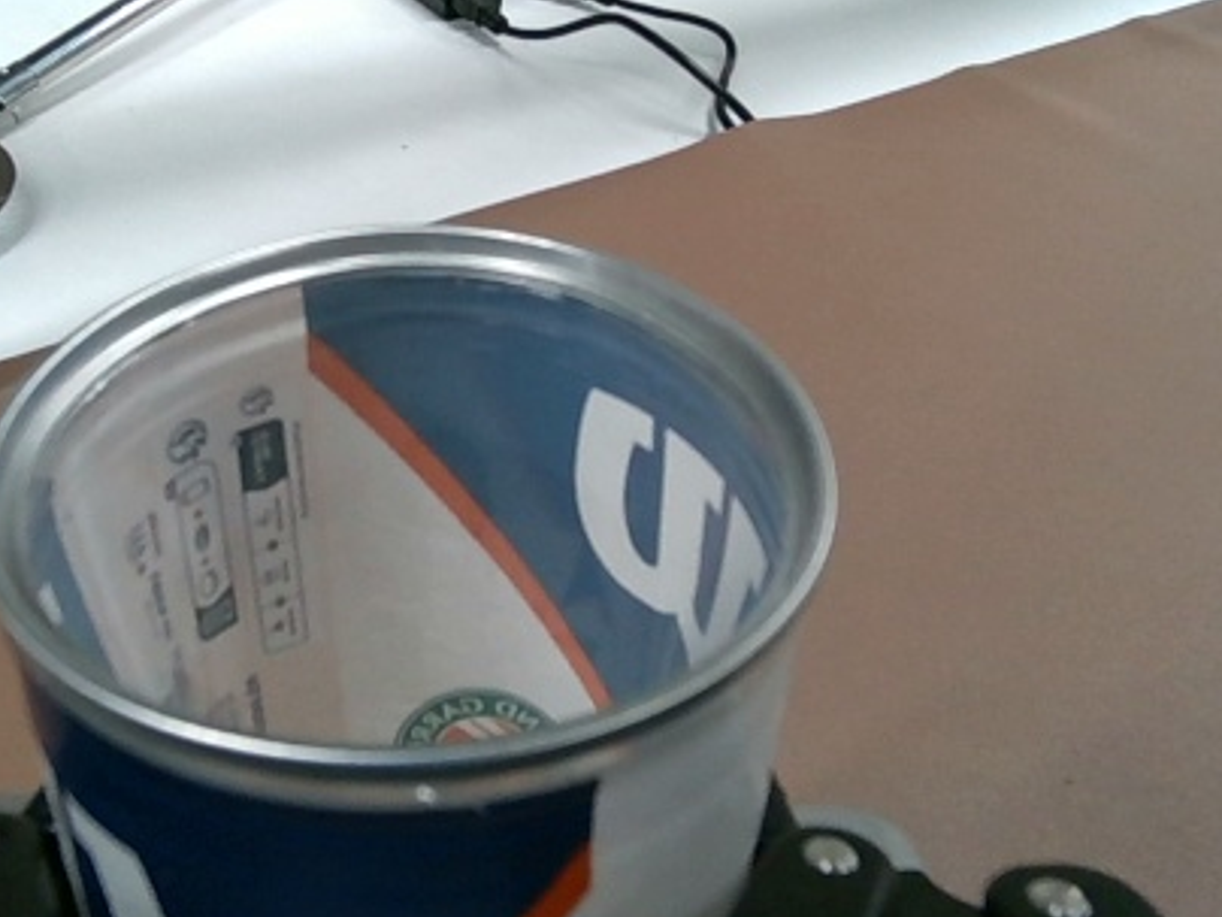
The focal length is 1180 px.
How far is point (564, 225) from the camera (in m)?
0.534
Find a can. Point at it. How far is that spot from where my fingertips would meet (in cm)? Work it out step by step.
Where the fingertips would meet: at (431, 777), depth ≈ 16.4 cm
Can: at (397, 546), depth ≈ 16.2 cm
Forward = object depth − fingertip depth = 16.2 − 16.4 = -0.2 cm
Right of the fingertips ≈ -0.5 cm
Down from the fingertips ≈ -3.3 cm
Total distance = √(forward² + right² + down²) = √((-0.2)² + (-0.5)² + (-3.3)²) = 3.3 cm
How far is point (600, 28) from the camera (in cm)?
75.4
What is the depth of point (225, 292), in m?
0.141
